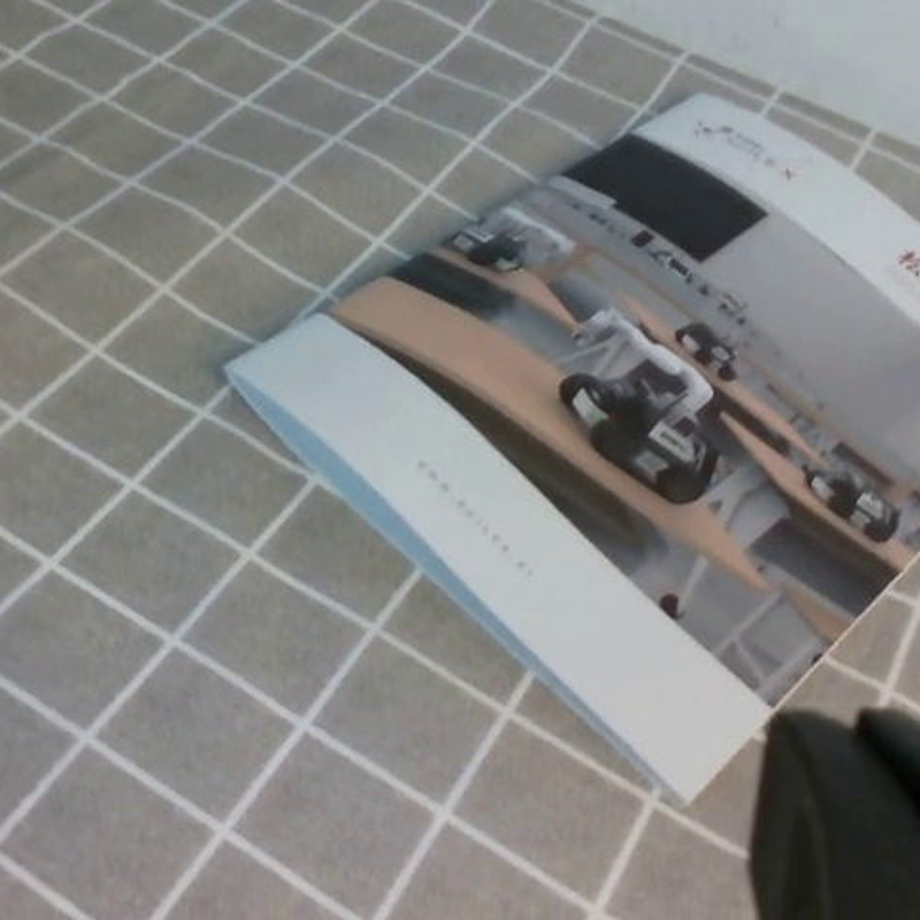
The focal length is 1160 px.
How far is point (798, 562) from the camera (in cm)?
39.4
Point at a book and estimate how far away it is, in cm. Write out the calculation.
Position in the image: (669, 407)
Endpoints: (480, 218), (883, 590)
Size in the image = √((883 − 480)² + (590 − 218)²) = 548 px
Actual size ≈ 20.6 cm
Distance from the camera = focal length × actual size ÷ size in the image = 1160 × 20.6 ÷ 548 = 43.6 cm
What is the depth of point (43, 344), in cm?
40.7
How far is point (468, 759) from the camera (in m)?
0.341
